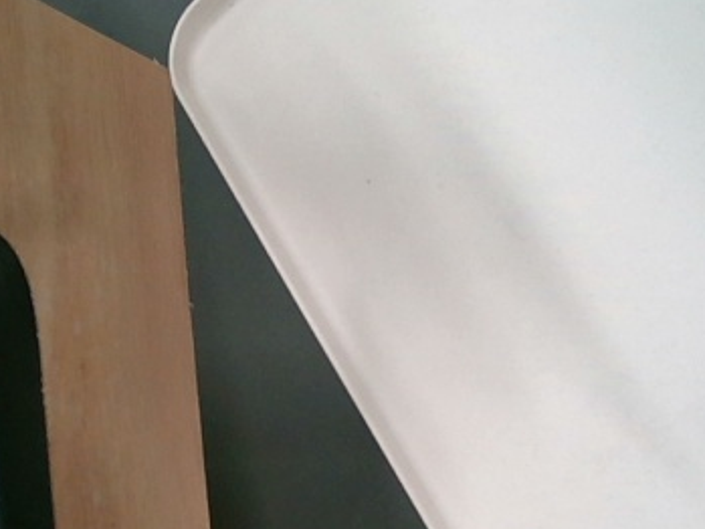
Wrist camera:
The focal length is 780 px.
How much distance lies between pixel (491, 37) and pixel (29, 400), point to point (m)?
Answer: Approximately 0.298 m.
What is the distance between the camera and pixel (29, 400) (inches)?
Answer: About 4.8 in.
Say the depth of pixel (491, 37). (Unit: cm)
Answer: Maybe 36.8 cm.
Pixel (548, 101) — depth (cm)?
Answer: Somewhere near 35.6 cm.
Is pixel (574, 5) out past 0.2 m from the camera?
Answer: yes
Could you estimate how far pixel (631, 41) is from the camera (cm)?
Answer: It's roughly 34.5 cm from the lens.
